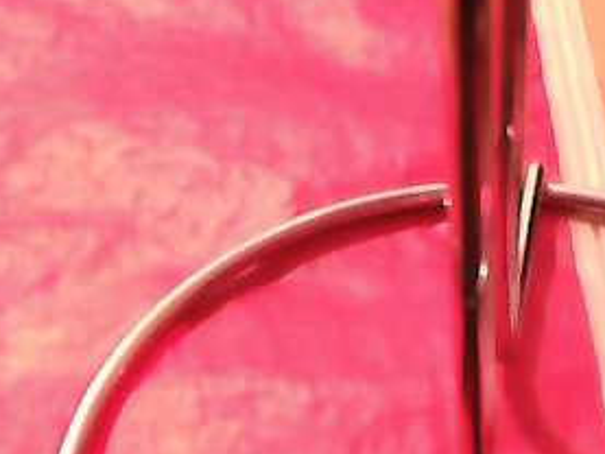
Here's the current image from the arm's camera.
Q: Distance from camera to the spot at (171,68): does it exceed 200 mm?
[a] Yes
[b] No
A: a
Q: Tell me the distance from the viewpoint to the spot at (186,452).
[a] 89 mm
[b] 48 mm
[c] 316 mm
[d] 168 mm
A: d
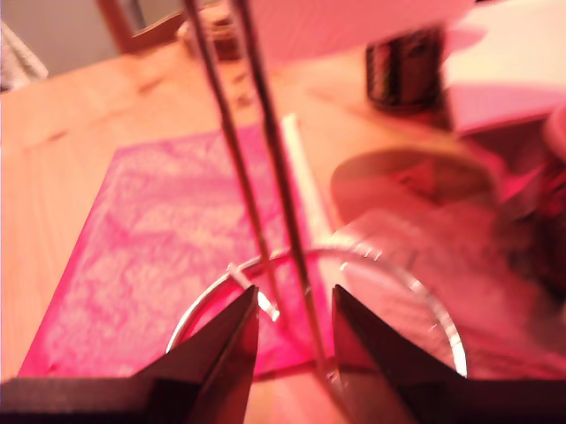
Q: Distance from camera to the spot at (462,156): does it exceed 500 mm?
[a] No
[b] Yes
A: a
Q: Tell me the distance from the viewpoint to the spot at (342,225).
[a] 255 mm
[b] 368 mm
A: a
